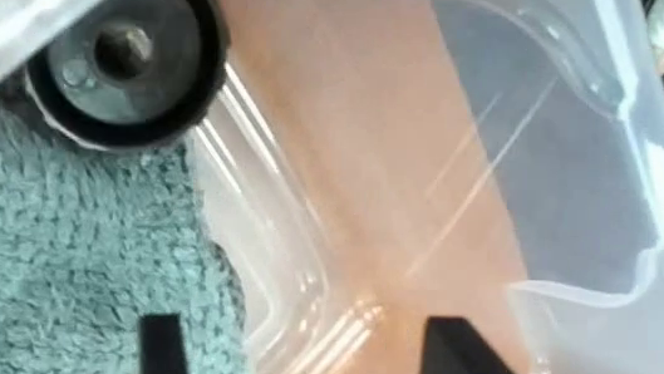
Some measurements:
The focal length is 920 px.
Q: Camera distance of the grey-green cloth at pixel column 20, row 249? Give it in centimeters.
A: ~23.4 centimeters
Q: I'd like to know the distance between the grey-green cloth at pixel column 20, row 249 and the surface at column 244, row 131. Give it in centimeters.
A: ~11.4 centimeters
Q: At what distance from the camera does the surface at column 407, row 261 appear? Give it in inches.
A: ~14.4 inches
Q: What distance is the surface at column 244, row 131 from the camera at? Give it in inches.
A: ~13.0 inches
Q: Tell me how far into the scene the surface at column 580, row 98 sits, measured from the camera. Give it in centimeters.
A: ~24.6 centimeters
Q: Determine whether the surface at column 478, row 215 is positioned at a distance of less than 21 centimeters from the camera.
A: no
